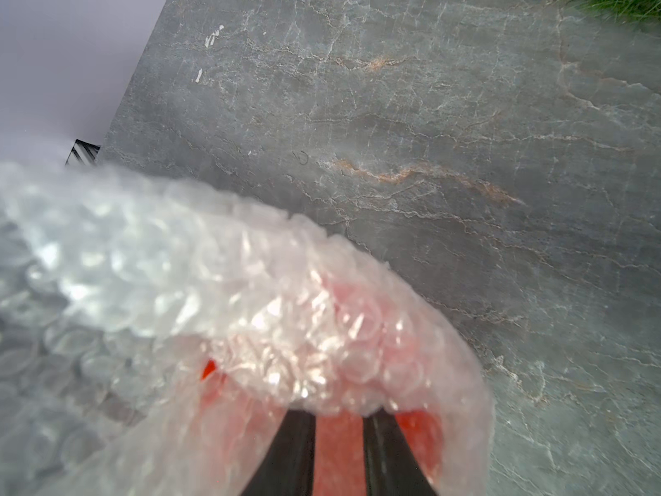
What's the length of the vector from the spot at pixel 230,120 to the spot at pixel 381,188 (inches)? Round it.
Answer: Approx. 9 inches.
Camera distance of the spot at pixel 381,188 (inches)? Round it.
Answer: Approx. 10 inches.
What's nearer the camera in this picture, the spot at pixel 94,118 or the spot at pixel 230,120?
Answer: The spot at pixel 230,120.
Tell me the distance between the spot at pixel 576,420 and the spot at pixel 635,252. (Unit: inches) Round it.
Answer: Approx. 4 inches.
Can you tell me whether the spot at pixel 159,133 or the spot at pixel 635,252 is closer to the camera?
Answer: The spot at pixel 635,252.
